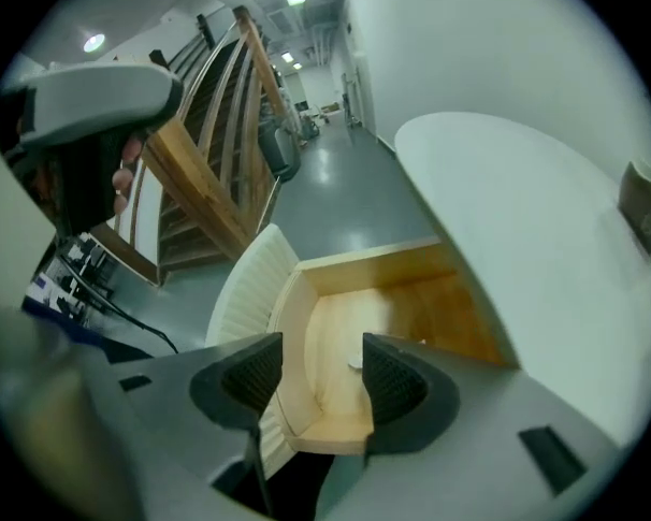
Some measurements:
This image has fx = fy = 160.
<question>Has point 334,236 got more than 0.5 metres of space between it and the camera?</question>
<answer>yep</answer>
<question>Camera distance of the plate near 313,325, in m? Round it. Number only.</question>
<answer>not found</answer>
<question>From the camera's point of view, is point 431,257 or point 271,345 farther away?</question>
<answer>point 431,257</answer>
